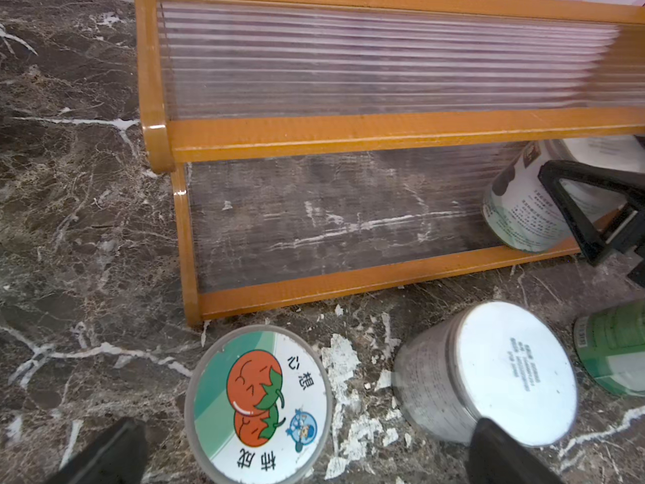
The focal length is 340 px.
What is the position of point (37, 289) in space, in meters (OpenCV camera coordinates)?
(-0.230, 0.036, 0.259)

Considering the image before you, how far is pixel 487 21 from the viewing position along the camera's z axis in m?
0.286

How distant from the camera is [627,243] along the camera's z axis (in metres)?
0.237

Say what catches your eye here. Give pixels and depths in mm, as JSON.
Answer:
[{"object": "white-lidded container", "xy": [526, 213], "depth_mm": 306}]

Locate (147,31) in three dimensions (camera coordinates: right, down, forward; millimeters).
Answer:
(-89, -100, 166)

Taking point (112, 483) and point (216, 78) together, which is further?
point (216, 78)

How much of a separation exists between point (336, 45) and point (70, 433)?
311 millimetres

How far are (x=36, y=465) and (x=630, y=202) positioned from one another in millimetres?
428

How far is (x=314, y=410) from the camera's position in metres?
0.192

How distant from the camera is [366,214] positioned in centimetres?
36.3

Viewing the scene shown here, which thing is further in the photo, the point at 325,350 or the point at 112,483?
the point at 325,350

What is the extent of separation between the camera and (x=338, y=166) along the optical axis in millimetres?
382

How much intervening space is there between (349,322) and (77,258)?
0.242 meters

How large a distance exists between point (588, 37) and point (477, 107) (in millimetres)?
173

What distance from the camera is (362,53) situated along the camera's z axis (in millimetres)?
232

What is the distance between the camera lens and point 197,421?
6.91 inches

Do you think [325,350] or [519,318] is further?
[325,350]

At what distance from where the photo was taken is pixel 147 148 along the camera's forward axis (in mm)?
151
